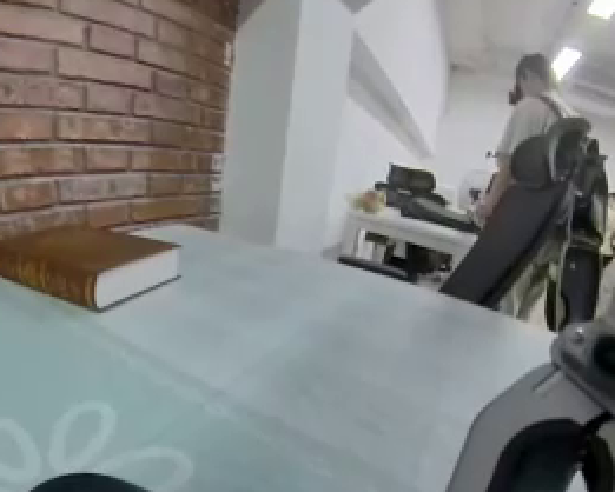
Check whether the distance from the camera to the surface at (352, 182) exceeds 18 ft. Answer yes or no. No
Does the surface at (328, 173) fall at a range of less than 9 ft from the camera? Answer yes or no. Yes
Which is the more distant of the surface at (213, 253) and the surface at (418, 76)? The surface at (418, 76)
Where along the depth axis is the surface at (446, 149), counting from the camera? 17.1 ft
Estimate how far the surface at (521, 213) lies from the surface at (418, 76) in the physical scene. 7.8 ft
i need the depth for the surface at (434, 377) 1.1 ft
